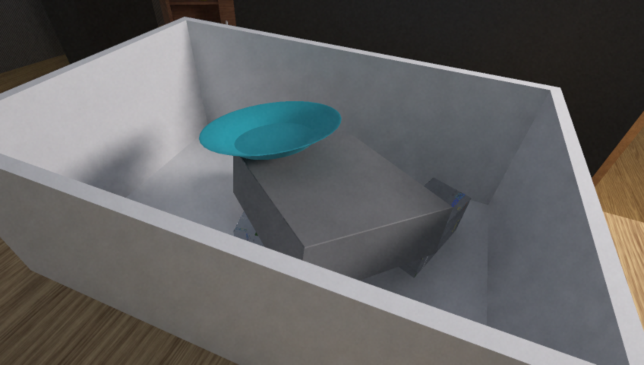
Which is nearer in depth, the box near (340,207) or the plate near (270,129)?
the box
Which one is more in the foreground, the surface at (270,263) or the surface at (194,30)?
the surface at (270,263)
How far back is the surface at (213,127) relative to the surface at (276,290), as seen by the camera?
7.8 inches
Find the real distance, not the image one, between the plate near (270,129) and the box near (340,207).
6.8 inches
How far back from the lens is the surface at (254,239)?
18.8 inches
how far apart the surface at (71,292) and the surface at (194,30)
17.5 inches
